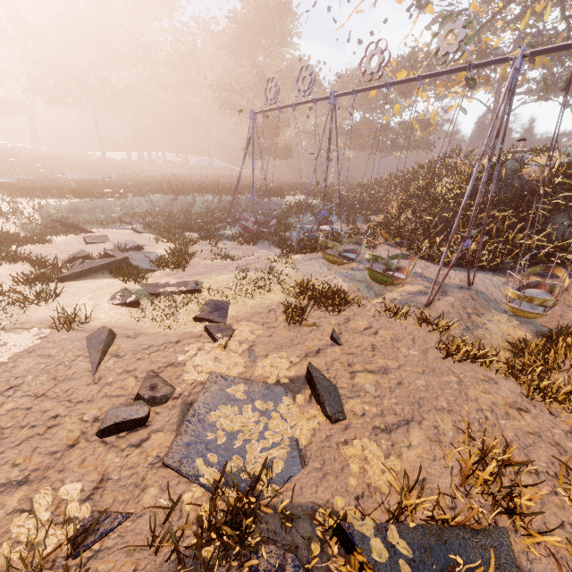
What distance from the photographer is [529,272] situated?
8594 millimetres

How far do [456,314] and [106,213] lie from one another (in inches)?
744

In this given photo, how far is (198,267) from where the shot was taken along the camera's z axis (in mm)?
10234

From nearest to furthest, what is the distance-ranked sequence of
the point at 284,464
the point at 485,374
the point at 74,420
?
the point at 284,464
the point at 74,420
the point at 485,374

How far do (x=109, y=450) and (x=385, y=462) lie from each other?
3527mm

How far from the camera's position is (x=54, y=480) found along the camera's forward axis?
10.8 ft

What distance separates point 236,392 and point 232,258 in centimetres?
756

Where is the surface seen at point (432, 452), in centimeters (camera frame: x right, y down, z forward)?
(196, 224, 384)

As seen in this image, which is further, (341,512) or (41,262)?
(41,262)

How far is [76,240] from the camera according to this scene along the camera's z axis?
503 inches

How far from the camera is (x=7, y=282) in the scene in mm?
7906

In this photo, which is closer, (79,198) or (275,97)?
(275,97)

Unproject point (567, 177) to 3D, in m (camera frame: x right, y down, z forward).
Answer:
(12.15, -4.68, 12.33)

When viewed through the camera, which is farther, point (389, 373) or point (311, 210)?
point (311, 210)

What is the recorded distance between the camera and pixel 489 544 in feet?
9.08

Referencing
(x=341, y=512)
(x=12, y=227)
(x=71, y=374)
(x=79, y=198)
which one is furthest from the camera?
(x=79, y=198)

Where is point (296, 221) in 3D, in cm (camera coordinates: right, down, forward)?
(71, -448, 1977)

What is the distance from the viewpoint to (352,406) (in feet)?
14.9

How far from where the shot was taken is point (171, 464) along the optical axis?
3.42m

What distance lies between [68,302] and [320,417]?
7011 mm

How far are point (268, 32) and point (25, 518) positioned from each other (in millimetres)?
57131

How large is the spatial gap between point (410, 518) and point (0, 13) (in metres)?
103

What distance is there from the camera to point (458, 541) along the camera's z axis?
106 inches
